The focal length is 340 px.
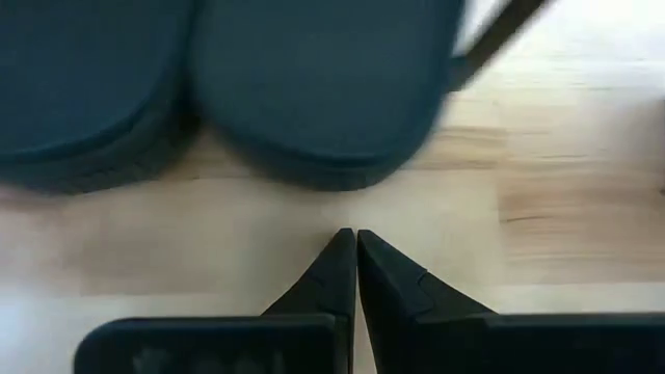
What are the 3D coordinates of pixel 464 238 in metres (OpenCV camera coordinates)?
(0.045, 0.018, 0.114)

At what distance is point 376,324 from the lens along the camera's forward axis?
8.1cm

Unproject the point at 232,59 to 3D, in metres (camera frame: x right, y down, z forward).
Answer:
(-0.028, -0.036, 0.097)

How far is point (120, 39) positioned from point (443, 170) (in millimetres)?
108

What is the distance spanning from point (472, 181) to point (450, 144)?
0.015m

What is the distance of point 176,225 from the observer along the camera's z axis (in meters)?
0.108

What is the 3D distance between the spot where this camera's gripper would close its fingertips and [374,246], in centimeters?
1.9

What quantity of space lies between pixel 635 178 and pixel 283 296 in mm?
137

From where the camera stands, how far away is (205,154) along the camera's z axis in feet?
0.377

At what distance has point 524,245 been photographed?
0.115 meters

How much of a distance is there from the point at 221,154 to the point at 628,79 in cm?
15.9

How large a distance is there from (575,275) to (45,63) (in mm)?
176

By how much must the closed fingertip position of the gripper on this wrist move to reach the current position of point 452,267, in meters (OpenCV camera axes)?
(0.030, 0.009, 0.003)

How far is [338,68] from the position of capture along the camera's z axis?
9.6 centimetres

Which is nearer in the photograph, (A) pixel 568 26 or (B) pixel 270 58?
(B) pixel 270 58

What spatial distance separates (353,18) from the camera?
0.327 ft

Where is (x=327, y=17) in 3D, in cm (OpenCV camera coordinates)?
(-0.1, -5.0, 9.9)

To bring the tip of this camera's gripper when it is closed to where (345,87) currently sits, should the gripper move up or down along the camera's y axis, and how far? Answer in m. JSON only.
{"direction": "up", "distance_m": 0.046}

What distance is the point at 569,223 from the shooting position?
11.7cm

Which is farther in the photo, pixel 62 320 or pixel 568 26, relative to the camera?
pixel 568 26

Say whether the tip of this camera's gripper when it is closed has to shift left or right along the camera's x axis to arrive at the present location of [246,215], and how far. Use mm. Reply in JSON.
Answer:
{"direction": "left", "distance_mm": 38}

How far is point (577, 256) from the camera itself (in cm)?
11.6

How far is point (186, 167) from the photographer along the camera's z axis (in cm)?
11.3
